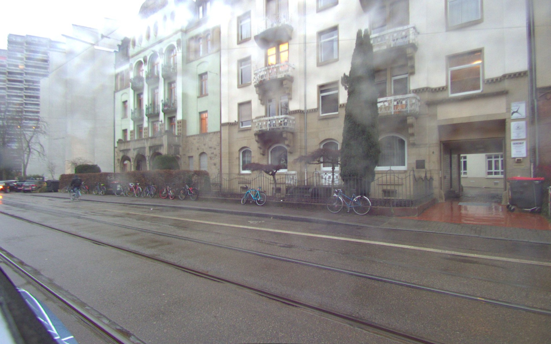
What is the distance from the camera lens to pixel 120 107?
3578 centimetres

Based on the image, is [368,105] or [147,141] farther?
[147,141]

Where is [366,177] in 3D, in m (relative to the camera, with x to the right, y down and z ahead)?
(3.83, 0.24, 11.50)

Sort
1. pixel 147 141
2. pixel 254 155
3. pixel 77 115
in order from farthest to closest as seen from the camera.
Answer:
1. pixel 77 115
2. pixel 147 141
3. pixel 254 155

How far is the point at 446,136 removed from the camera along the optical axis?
49.3 ft

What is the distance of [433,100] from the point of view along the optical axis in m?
14.9

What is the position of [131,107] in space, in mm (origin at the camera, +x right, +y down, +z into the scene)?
(-16215, -7131, 33203)

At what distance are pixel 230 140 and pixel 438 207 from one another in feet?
51.5

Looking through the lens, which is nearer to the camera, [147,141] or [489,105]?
[489,105]

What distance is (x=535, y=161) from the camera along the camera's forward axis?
12.3 metres

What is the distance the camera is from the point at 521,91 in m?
12.6

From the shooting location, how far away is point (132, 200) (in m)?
19.0

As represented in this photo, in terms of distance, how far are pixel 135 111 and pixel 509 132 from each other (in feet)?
105

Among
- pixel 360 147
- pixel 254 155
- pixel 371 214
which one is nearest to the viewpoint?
pixel 371 214

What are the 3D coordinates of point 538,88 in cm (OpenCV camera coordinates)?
(1158, -347, 1240)

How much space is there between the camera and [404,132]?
15.4m

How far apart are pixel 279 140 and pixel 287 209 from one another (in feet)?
28.8

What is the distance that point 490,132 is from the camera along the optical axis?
13.9m

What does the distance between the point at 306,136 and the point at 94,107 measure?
140ft

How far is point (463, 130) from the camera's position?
1456 centimetres

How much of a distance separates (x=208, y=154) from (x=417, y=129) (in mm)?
17029

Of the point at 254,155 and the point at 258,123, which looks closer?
the point at 258,123

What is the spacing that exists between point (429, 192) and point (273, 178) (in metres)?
10.4
